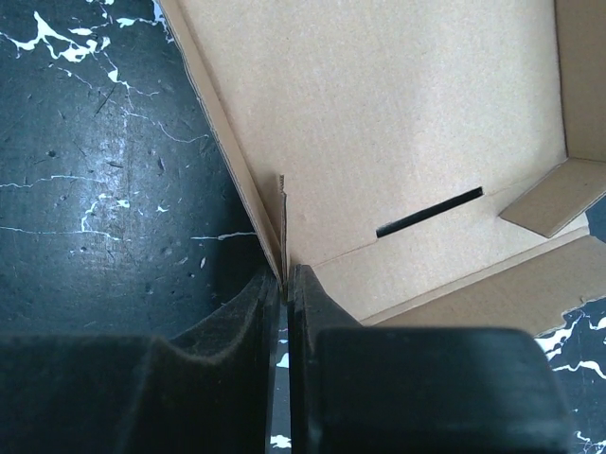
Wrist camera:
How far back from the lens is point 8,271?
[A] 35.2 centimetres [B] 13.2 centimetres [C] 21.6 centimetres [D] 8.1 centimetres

B

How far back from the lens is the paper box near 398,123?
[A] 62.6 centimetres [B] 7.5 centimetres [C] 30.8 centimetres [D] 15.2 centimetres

D

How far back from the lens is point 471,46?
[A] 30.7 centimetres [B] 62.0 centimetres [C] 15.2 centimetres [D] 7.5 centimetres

C

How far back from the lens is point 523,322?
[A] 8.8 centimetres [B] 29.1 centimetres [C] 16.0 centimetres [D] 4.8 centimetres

C

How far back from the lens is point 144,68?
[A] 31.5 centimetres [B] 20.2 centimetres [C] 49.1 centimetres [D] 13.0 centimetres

D

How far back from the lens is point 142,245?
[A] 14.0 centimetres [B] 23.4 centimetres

A

